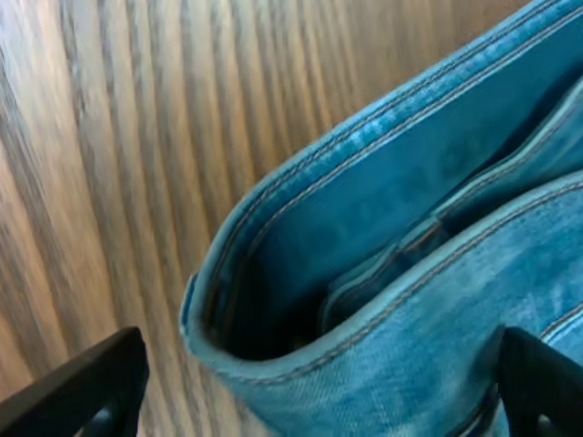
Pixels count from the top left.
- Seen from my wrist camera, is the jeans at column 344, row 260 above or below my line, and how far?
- up 0.006 m
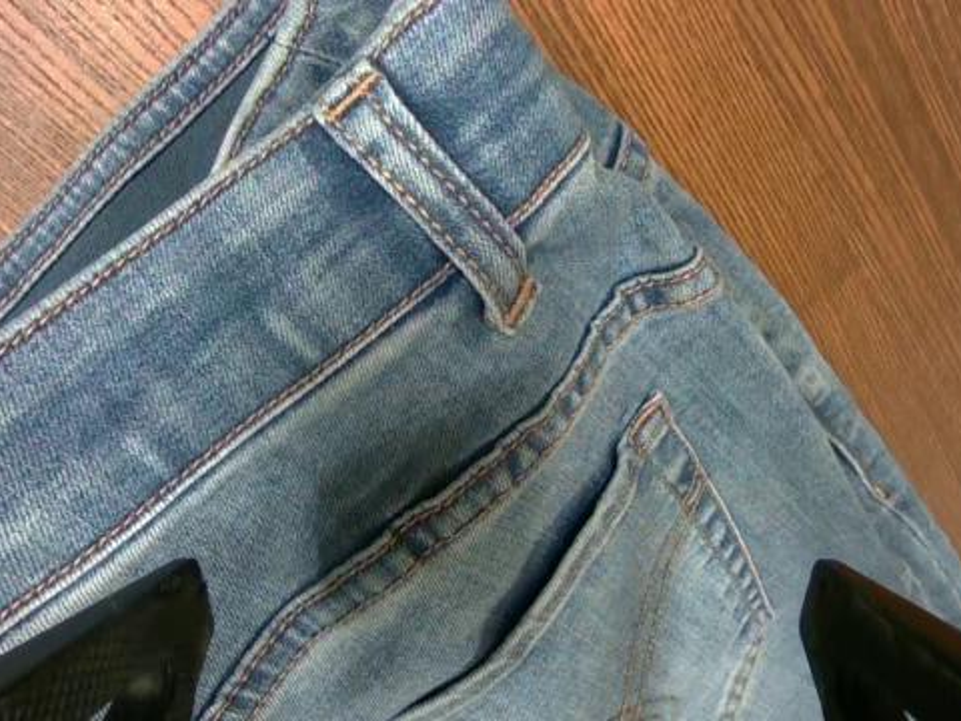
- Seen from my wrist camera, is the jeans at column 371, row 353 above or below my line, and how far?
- up 0.004 m
